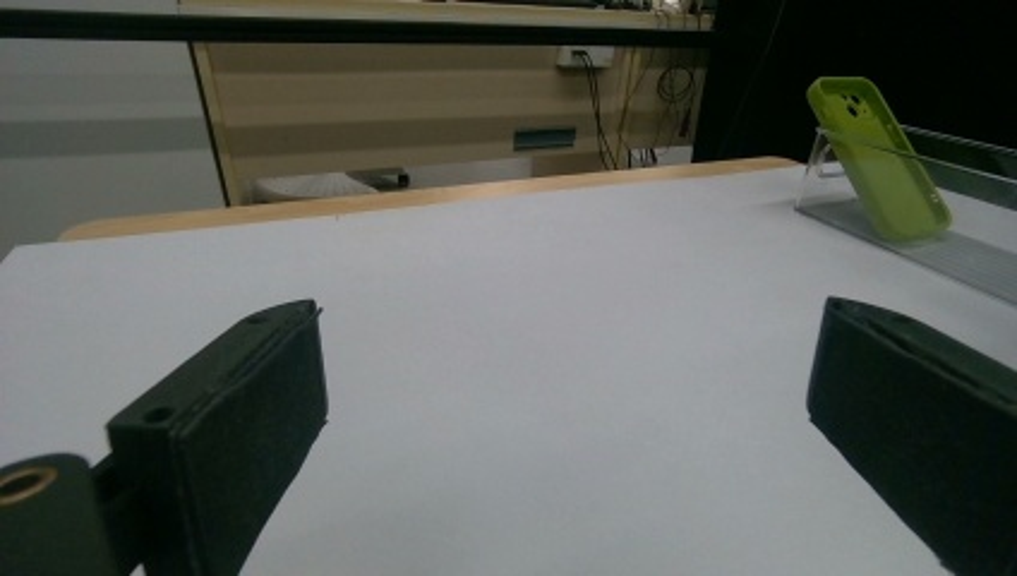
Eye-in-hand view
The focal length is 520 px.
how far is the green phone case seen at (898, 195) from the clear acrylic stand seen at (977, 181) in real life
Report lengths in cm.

5.0 centimeters

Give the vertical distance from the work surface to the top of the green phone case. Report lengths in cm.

10.2 centimeters

